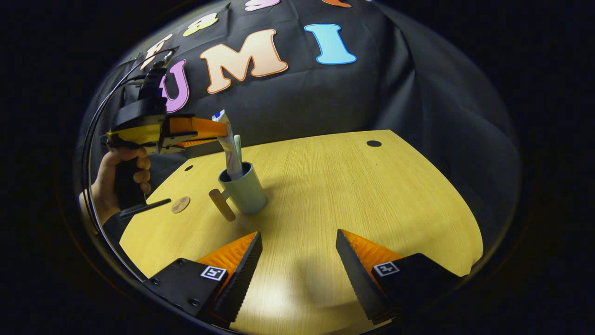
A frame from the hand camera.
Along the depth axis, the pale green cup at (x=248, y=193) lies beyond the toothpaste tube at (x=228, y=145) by 1.8 in.
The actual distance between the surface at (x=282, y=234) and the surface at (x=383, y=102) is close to 26.1 in.
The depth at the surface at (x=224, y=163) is 23.1 in.
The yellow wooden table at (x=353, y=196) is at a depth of 11.9 in.
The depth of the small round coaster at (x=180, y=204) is 14.5 in.
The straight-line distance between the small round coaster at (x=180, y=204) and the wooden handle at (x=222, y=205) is 10.9 in.
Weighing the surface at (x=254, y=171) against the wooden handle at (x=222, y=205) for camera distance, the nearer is the wooden handle at (x=222, y=205).
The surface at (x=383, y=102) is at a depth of 19.6 in.
